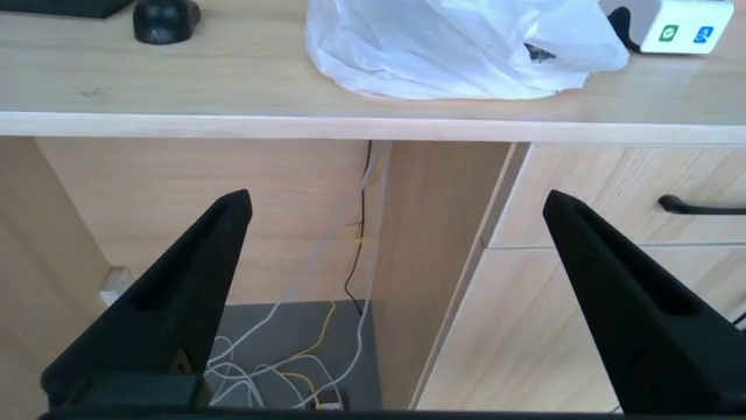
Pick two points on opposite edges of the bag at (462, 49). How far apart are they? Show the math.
Actual size ≈ 24.5 cm
Edges: (307, 49), (625, 49)
Size in pixels = 625 - 307 = 318 px
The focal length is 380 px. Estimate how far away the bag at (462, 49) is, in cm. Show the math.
Depth = focal length · actual size / size in pixels = 380 · 24.5 / 318 = 29.3 cm
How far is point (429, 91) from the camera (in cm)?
29.6
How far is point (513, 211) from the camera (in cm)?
36.7
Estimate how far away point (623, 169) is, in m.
0.340
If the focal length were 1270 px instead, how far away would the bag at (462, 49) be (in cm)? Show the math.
Depth = focal length · actual size / size in pixels = 1270 · 24.5 / 318 = 97.8 cm
